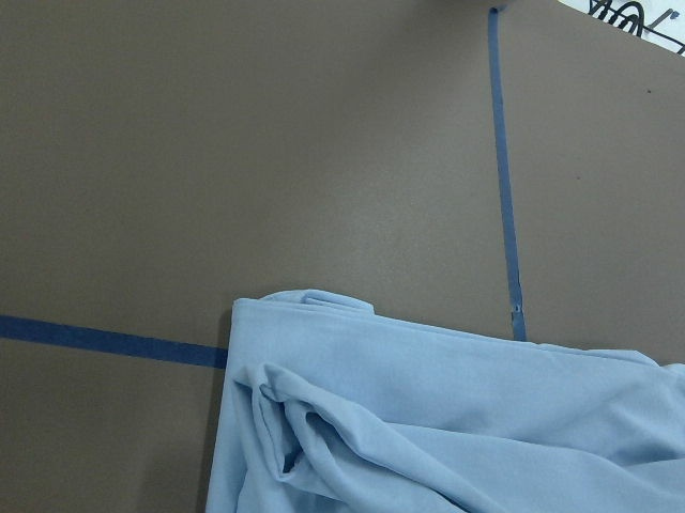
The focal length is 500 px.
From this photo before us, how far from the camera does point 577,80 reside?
45.6cm

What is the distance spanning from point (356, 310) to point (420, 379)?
53 mm

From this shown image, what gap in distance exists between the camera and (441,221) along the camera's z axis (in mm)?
337

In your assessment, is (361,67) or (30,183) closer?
(30,183)

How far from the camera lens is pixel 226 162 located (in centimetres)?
29.6

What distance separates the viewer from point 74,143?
268 millimetres

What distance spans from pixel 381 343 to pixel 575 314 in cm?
15.8

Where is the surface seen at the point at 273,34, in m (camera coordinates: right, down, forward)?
(-0.049, -0.158, 0.349)

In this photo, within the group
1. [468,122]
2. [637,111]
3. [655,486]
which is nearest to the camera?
[655,486]

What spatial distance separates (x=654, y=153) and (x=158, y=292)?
445 mm

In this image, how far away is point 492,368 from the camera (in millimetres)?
302

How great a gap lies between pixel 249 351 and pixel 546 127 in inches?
12.35

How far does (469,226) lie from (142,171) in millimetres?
211

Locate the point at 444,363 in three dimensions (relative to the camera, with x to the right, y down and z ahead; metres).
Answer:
(0.059, 0.061, 0.290)

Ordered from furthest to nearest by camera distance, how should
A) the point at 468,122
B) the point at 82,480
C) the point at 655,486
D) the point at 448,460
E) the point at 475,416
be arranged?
the point at 468,122, the point at 655,486, the point at 475,416, the point at 448,460, the point at 82,480

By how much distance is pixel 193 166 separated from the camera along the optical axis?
28.8 cm

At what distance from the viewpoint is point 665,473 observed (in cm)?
31.5

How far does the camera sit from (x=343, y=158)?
32.8 cm

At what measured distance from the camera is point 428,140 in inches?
14.21

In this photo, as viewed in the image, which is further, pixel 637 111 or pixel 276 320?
pixel 637 111

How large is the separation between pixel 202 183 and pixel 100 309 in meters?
0.09

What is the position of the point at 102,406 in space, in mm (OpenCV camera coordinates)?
(-109, 67, 225)

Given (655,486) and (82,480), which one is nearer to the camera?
(82,480)
